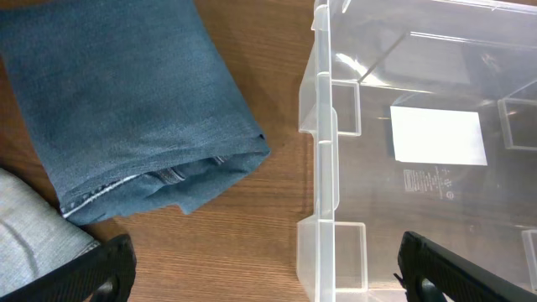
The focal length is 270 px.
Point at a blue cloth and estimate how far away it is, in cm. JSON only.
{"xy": [148, 139], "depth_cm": 23.8}
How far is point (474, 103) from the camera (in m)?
0.364
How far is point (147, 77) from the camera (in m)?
0.257
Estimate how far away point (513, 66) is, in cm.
30.3
